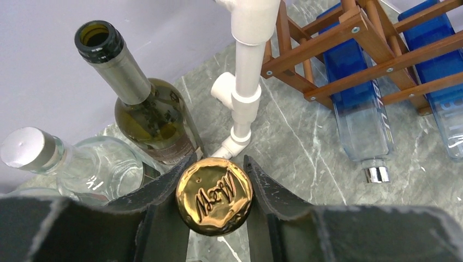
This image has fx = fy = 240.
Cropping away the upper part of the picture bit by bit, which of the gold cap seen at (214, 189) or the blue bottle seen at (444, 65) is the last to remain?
the gold cap
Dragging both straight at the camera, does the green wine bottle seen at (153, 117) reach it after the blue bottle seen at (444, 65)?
no
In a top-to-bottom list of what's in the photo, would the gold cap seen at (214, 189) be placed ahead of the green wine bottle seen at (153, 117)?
no
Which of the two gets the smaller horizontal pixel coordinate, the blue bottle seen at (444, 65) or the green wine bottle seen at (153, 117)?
the green wine bottle
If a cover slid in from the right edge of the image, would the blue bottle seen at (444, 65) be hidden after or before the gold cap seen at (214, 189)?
before
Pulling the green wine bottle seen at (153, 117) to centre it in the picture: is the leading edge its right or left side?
right
